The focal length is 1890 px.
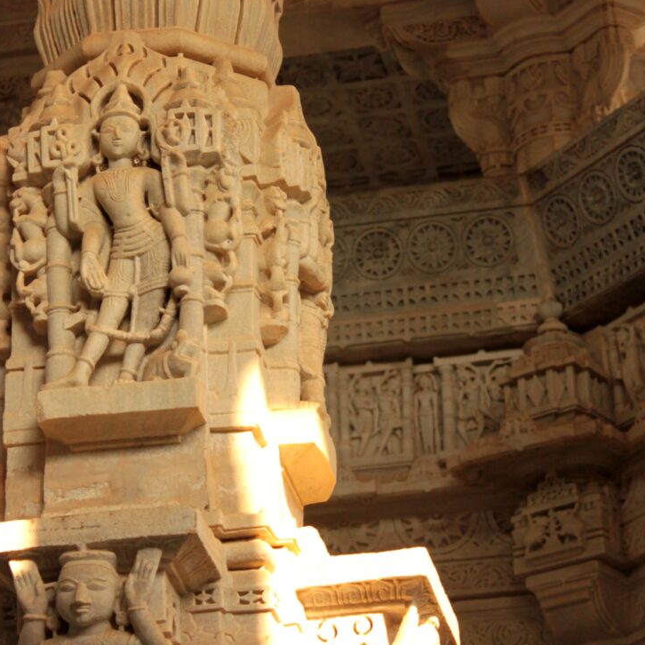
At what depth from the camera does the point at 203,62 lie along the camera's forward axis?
8292 mm

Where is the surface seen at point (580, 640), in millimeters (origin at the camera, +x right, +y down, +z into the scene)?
(1573, 1936, 11559)

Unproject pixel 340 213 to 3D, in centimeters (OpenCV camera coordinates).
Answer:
(13, -77, 1340)

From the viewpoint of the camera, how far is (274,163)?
26.6ft

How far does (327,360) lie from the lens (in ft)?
42.6

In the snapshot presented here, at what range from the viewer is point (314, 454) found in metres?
7.73

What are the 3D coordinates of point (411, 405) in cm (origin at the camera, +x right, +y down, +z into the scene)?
(60, 56, 1273)

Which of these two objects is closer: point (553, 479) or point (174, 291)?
point (174, 291)

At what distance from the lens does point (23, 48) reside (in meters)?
15.0

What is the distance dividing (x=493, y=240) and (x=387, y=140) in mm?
4593

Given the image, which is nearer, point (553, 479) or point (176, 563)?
point (176, 563)

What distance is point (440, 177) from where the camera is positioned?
17.9 meters

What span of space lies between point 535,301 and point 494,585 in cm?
198

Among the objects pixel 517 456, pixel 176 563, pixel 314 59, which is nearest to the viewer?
pixel 176 563

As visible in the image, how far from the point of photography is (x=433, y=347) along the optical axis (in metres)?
12.9

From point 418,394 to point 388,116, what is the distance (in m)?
5.12

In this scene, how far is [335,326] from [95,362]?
221 inches

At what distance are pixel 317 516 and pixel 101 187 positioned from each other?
5173 mm

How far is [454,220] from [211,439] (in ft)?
20.0

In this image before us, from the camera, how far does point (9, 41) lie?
14972 mm

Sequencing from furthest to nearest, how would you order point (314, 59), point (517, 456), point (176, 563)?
point (314, 59) > point (517, 456) > point (176, 563)

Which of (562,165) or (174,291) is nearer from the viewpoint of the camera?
(174,291)

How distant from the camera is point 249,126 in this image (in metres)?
8.08
